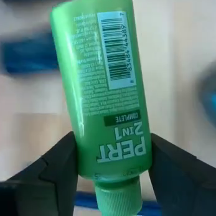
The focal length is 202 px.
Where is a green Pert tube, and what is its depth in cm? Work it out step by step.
Pixel: (101, 86)
Opposite edges: (68, 111), (145, 101)
Size in the image = √((145 − 68)² + (111 − 101)²) = 78 px
True size ≈ 3.4 cm
Distance from the camera = focal length × true size ÷ size in the image = 202 × 3.4 ÷ 78 = 8.8 cm
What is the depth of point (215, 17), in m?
0.165
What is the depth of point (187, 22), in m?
0.167
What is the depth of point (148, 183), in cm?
16.2
